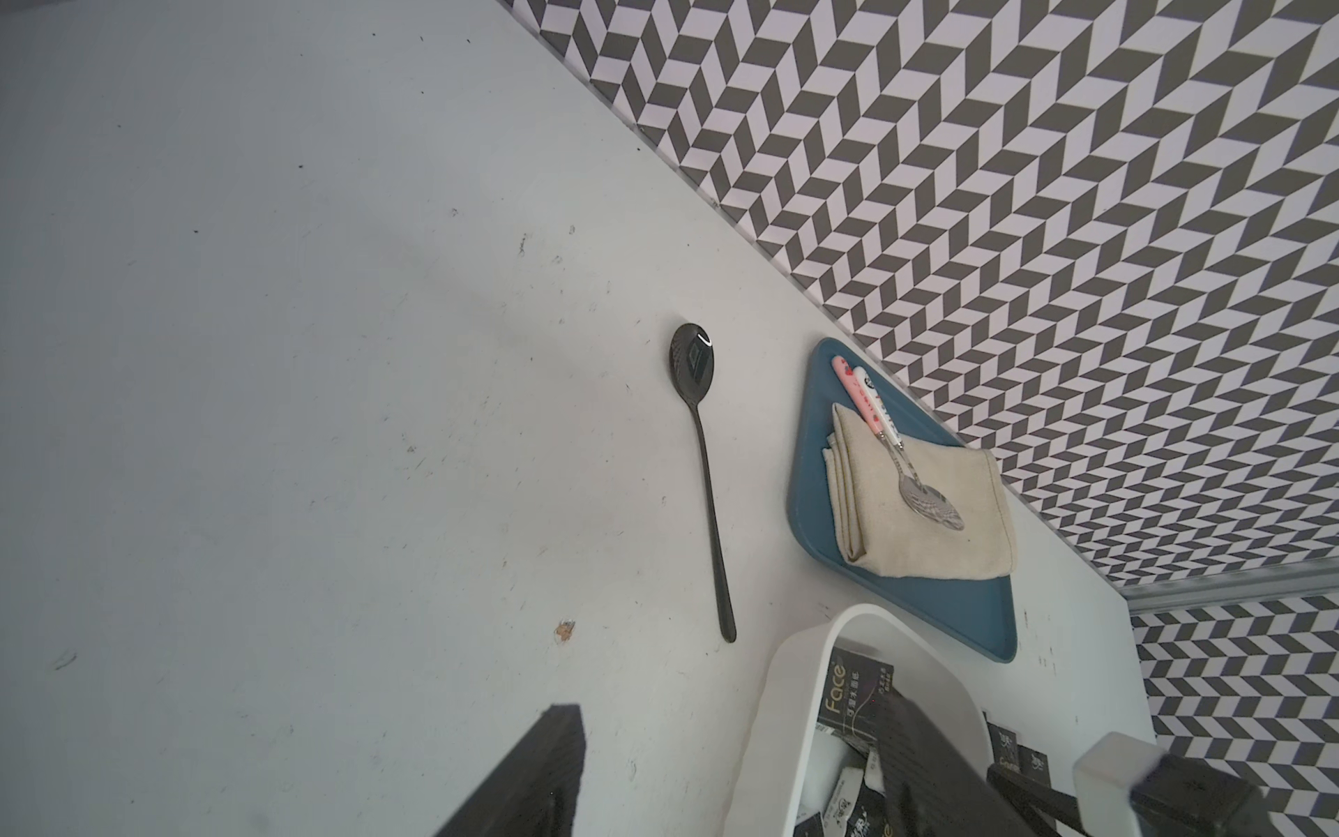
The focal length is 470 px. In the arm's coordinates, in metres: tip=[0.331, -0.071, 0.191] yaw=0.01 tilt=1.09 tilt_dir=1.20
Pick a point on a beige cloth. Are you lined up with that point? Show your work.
Beige cloth: at (890, 542)
Going straight down, the gripper lands at: (485, 706)
Error right in the picture ~ 0.296 m
Error up in the picture ~ 0.116 m
Picture right, in the arm's axes = (cos(yaw), sin(yaw)) = (cos(0.01), sin(0.01)) = (1.000, 0.010)
Picture up, in the arm's axes = (-sin(yaw), cos(yaw)) = (-0.010, 1.000)
Move = error right * picture right + error up * picture up = 0.296 * (1.000, 0.010) + 0.116 * (-0.010, 1.000) = (0.295, 0.119) m
Goal = tip + move = (0.331, -0.071) + (0.295, 0.119) = (0.626, 0.048) m
Distance to move = sqrt(0.295**2 + 0.119**2) = 0.318 m
Lined up (within 0.02 m)? 0.318 >= 0.02, so no
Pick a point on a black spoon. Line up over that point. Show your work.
Black spoon: at (690, 347)
Going straight down, the gripper lands at: (485, 706)
Error right in the picture ~ 0.096 m
Error up in the picture ~ 0.225 m
Picture right, in the arm's axes = (cos(yaw), sin(yaw)) = (cos(0.01), sin(0.01)) = (1.000, 0.010)
Picture up, in the arm's axes = (-sin(yaw), cos(yaw)) = (-0.010, 1.000)
Move = error right * picture right + error up * picture up = 0.096 * (1.000, 0.010) + 0.225 * (-0.010, 1.000) = (0.094, 0.226) m
Goal = tip + move = (0.331, -0.071) + (0.094, 0.226) = (0.425, 0.155) m
Distance to move = sqrt(0.094**2 + 0.226**2) = 0.245 m
Lined up before the move (within 0.02 m)? 0.245 >= 0.02, so no
